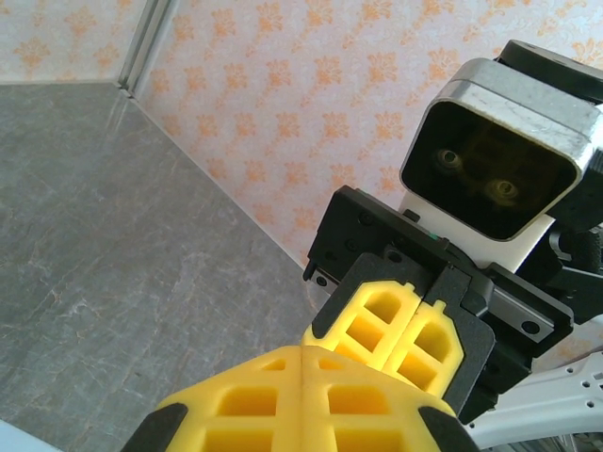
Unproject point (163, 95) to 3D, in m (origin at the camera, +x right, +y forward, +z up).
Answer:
(-0.289, 0.799, 0.285)

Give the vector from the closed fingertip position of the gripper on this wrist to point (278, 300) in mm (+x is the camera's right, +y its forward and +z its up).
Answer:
(-32, 521, -88)

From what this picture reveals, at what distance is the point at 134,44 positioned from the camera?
2.449 ft

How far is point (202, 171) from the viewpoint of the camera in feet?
2.36

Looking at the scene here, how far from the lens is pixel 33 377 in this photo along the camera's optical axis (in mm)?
351

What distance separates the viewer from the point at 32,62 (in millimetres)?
613

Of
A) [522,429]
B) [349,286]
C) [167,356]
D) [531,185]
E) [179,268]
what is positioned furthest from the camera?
[179,268]

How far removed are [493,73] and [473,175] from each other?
0.03 meters

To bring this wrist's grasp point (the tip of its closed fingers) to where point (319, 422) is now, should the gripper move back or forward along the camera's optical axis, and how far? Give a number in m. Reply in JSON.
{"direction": "back", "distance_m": 0.035}

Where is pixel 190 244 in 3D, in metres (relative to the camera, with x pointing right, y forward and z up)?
(-0.167, 0.581, -0.027)

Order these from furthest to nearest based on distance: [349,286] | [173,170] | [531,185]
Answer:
[173,170] > [349,286] > [531,185]

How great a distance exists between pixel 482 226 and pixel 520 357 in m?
0.06

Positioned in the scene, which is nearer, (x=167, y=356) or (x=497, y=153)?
(x=497, y=153)

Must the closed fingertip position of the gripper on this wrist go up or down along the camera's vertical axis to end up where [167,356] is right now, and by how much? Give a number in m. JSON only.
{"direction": "down", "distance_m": 0.120}

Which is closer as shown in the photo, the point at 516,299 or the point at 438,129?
the point at 438,129

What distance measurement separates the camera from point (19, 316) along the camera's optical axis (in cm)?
37.6

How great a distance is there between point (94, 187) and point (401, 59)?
20.22 inches

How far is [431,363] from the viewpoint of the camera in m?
0.12

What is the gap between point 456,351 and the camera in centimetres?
11.8

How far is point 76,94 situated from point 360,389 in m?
0.76

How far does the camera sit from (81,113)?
62.7 centimetres

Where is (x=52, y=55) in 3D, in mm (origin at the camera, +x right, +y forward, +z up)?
(-421, 631, 296)

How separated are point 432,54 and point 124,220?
20.86 inches

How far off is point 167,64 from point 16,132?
0.34m

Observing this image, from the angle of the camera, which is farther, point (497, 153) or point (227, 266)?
point (227, 266)

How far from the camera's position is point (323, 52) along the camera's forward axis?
0.64 meters

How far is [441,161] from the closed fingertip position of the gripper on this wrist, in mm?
78
